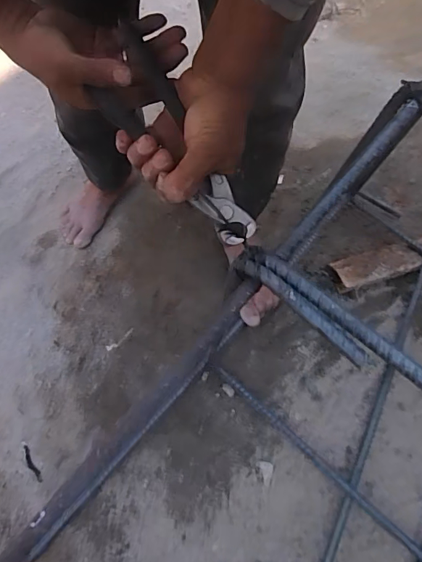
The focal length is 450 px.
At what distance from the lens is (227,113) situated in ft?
1.092

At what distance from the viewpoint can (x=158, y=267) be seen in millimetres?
863

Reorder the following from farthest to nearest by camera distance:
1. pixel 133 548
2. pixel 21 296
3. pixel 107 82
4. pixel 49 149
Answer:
pixel 49 149, pixel 21 296, pixel 133 548, pixel 107 82

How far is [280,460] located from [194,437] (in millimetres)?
137

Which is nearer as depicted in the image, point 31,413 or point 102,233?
point 31,413

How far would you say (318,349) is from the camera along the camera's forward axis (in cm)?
85.1

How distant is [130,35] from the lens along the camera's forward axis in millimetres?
356

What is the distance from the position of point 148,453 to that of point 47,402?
17.8 centimetres

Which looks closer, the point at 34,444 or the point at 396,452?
the point at 34,444

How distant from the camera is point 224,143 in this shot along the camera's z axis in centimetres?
34.2

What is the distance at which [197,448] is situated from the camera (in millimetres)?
774

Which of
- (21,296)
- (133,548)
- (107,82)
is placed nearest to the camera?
(107,82)

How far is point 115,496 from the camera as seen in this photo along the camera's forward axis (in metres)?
0.728

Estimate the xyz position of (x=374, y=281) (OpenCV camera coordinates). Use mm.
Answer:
(304, -13, 935)

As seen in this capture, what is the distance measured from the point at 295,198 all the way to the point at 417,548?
591mm

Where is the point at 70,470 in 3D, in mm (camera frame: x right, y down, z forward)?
(-222, 280, 726)

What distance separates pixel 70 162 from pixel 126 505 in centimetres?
63.9

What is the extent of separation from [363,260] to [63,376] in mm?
586

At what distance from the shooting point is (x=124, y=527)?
71.8cm

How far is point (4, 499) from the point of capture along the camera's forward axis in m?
0.697

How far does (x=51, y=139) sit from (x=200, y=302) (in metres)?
0.495

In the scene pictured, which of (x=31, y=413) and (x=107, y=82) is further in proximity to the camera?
(x=31, y=413)

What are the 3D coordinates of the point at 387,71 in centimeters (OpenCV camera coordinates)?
(43.1, -52.6, 110.1)
